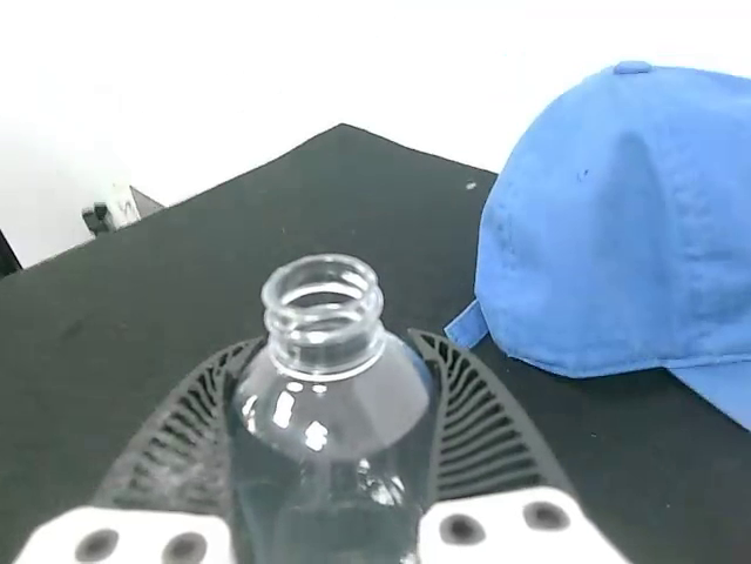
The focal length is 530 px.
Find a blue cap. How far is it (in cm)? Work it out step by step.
Position in the image: (622, 225)
Edge pixels: (599, 375), (689, 69)
Size in the image = √((689 - 599)² + (375 - 69)²) = 319 px
Physical size ≈ 13.1 cm
Depth = focal length × physical size / size in the image = 530 × 13.1 / 319 = 21.8 cm
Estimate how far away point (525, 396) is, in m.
0.24
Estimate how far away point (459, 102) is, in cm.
42.8
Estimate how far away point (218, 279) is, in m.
0.35
